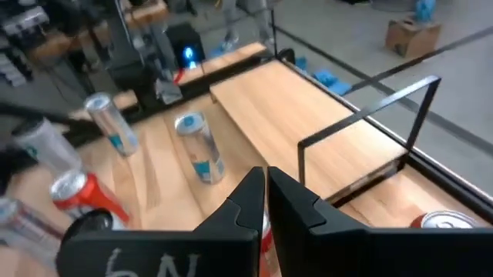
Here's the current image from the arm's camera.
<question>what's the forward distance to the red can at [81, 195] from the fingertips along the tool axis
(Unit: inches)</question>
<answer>It's 8.0 in.</answer>
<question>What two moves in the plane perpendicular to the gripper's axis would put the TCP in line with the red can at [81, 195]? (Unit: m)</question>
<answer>Move the gripper 0.244 m to the left and 0.148 m down.</answer>
